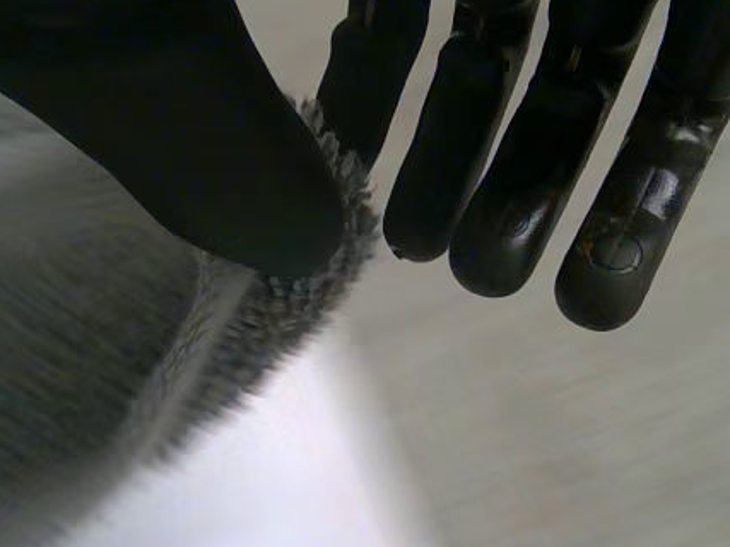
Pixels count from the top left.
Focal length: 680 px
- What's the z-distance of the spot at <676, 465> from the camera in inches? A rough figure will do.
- 21 in from the camera.
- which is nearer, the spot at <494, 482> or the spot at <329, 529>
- The spot at <329, 529> is in front.
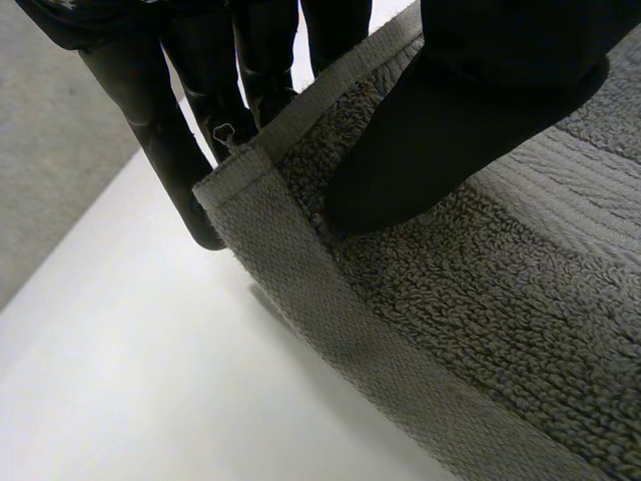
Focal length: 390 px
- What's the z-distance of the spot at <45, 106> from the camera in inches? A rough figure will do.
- 18 in from the camera.
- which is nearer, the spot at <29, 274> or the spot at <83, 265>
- The spot at <83, 265> is in front.
